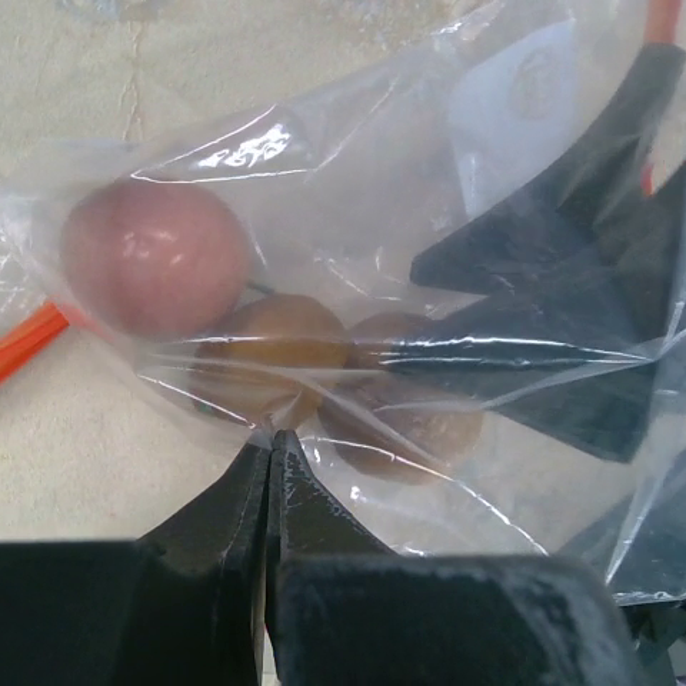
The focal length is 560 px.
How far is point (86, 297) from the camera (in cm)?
21.0
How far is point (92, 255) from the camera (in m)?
0.207
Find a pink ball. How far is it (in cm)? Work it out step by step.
Position in the image: (156, 253)
Endpoints: (63, 250), (248, 268)
Apparent size = sqrt((248 - 63)**2 + (268 - 250)**2) = 186 px
True size ~ 7.0 cm
Depth = focal length * true size / apparent size = 560 * 7.0 / 186 = 21.1 cm
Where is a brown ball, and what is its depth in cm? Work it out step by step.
Position in the image: (279, 332)
Endpoints: (253, 423), (288, 295)
Apparent size = sqrt((288 - 253)**2 + (423 - 295)**2) = 133 px
True size ~ 5.5 cm
Depth = focal length * true size / apparent size = 560 * 5.5 / 133 = 23.2 cm
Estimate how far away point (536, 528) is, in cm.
32.2
